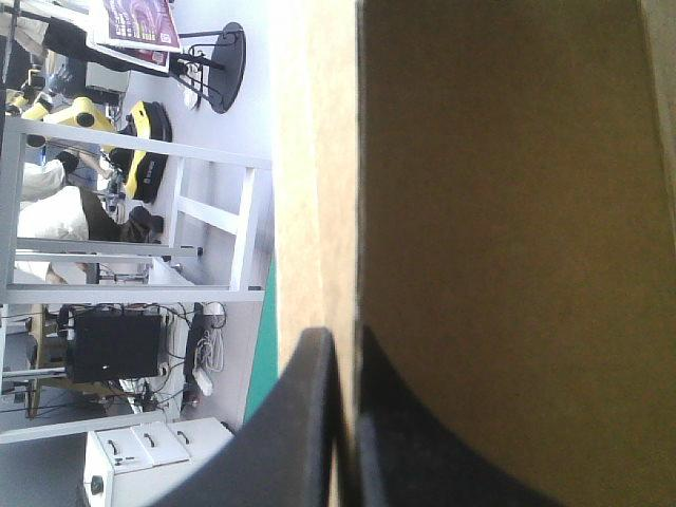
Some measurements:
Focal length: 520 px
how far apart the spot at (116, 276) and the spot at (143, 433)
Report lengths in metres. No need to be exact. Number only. 1.34
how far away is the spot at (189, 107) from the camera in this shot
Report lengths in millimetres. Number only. 3270
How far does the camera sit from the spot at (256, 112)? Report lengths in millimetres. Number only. 2485
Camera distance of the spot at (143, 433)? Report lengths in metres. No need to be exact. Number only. 2.21
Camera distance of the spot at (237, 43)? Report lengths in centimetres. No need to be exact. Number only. 272
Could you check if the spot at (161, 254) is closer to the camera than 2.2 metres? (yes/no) no
